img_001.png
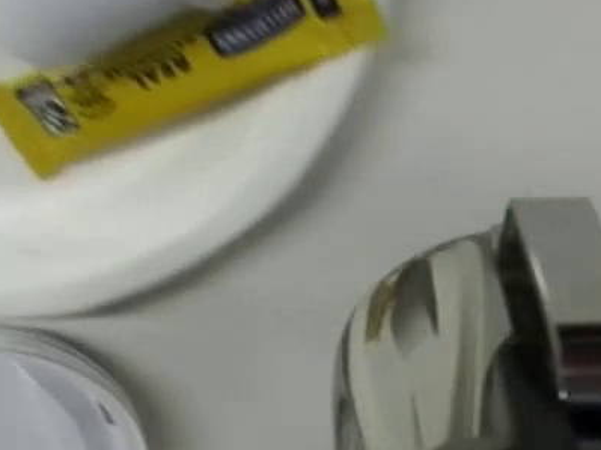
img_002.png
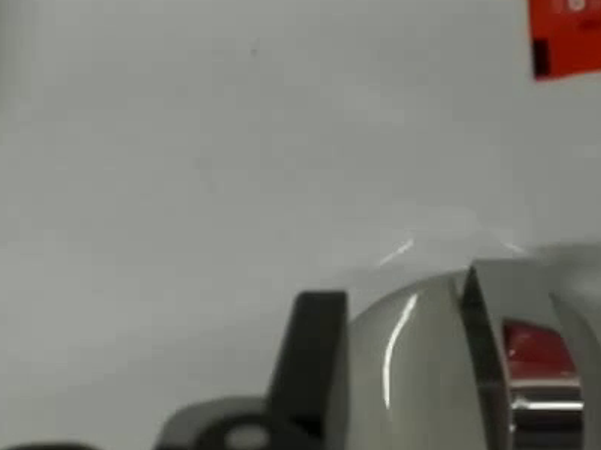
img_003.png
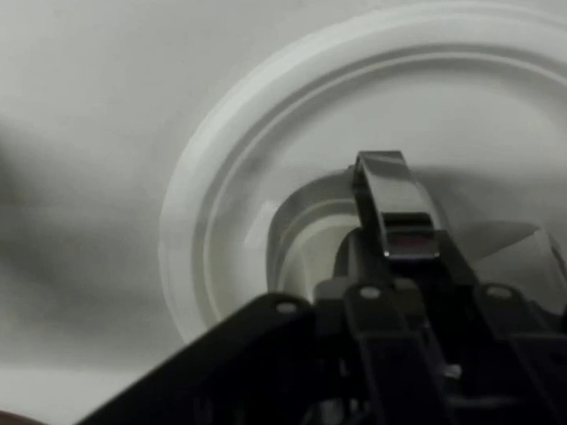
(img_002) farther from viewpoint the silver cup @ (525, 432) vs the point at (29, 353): the point at (29, 353)
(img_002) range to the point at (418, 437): 0.275 m
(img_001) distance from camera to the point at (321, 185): 0.327 m
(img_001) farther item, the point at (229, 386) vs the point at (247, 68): the point at (229, 386)
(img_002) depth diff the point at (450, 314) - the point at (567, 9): 0.037 m
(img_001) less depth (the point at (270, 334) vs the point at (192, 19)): the point at (192, 19)
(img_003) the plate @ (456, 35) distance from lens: 0.211 m
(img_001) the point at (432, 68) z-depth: 0.311 m
